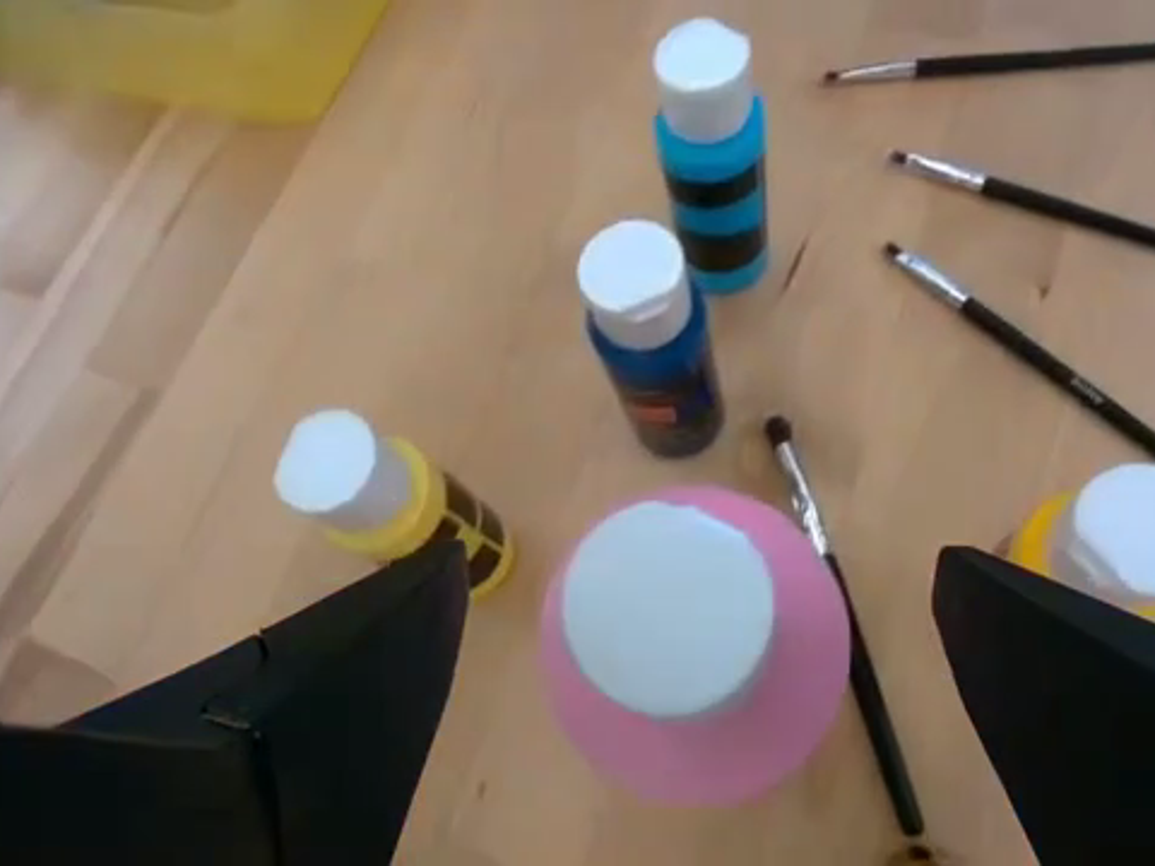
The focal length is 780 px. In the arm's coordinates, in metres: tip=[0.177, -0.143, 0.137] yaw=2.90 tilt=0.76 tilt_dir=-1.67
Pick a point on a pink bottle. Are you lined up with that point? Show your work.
Pink bottle: pixel (689, 638)
Going straight down, the gripper lands at: (697, 576)
Gap right in the image ≈ -0.001 m
Gap up in the image ≈ -0.010 m
Image right, in the arm's axes = (cos(yaw), sin(yaw)) = (cos(2.90), sin(2.90)) = (-0.971, 0.239)
Image up, in the arm's axes = (-sin(yaw), cos(yaw)) = (-0.239, -0.971)
Move = gap right × image right + gap up × image up = -0.001 × (-0.971, 0.239) + (-0.010) × (-0.239, -0.971) = (0.003, 0.009) m
Goal = tip + move = (0.177, -0.143) + (0.003, 0.009) = (0.180, -0.134) m
Length of the move = √(0.003² + 0.009²) = 0.009 m
Lined up (within 0.02 m)? 0.009 < 0.02, so yes
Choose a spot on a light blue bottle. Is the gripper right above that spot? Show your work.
Light blue bottle: pixel (708, 147)
Going straight down, the gripper lands at: (697, 576)
Gap right in the image ≈ 0.005 m
Gap up in the image ≈ 0.143 m
Image right, in the arm's axes = (cos(yaw), sin(yaw)) = (cos(2.90), sin(2.90)) = (-0.971, 0.239)
Image up, in the arm's axes = (-sin(yaw), cos(yaw)) = (-0.239, -0.971)
Move = gap right × image right + gap up × image up = 0.005 × (-0.971, 0.239) + 0.143 × (-0.239, -0.971) = (-0.039, -0.138) m
Goal = tip + move = (0.177, -0.143) + (-0.039, -0.138) = (0.138, -0.281) m
Length of the move = √((-0.039)² + (-0.138)²) = 0.143 m
Lined up (within 0.02 m)? 0.143 ≥ 0.02, so no
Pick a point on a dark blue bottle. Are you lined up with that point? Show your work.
Dark blue bottle: pixel (648, 337)
Going straight down, the gripper lands at: (697, 576)
Gap right in the image ≈ -0.013 m
Gap up in the image ≈ 0.078 m
Image right, in the arm's axes = (cos(yaw), sin(yaw)) = (cos(2.90), sin(2.90)) = (-0.971, 0.239)
Image up, in the arm's axes = (-sin(yaw), cos(yaw)) = (-0.239, -0.971)
Move = gap right × image right + gap up × image up = -0.013 × (-0.971, 0.239) + 0.078 × (-0.239, -0.971) = (-0.006, -0.079) m
Goal = tip + move = (0.177, -0.143) + (-0.006, -0.079) = (0.171, -0.222) m
Length of the move = √((-0.006)² + (-0.079)²) = 0.079 m
Lined up (within 0.02 m)? 0.079 ≥ 0.02, so no
